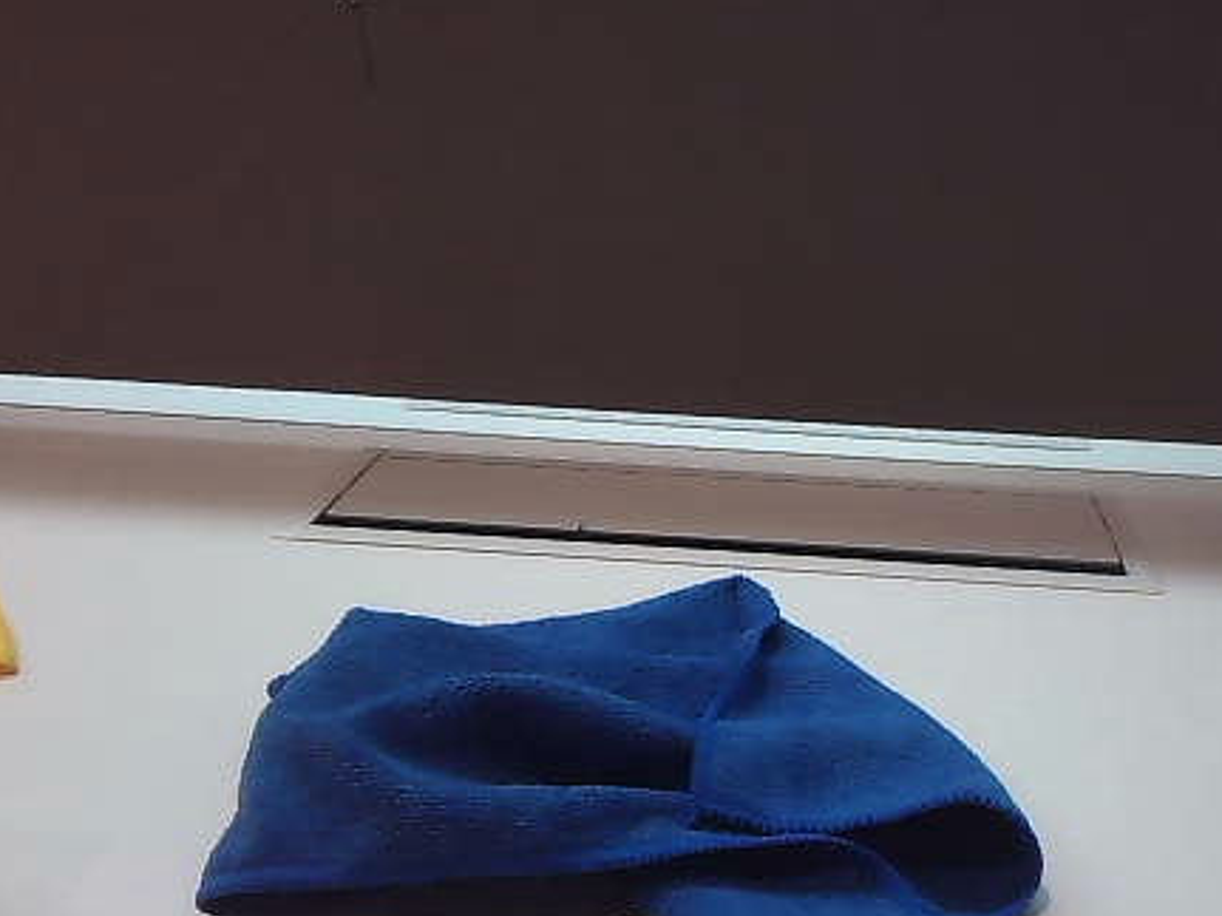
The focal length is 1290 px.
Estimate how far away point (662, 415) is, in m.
0.69
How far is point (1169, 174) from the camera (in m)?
0.62
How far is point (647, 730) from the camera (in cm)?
38.0
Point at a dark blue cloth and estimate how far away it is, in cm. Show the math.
Pixel: (679, 758)
Opposite edges: (270, 703), (1039, 863)
Span in the image = √((1039 − 270)² + (863 − 703)²) = 785 px
Real span ≈ 22.6 cm
Depth = focal length × real span ÷ span in the image = 1290 × 22.6 ÷ 785 = 37.1 cm
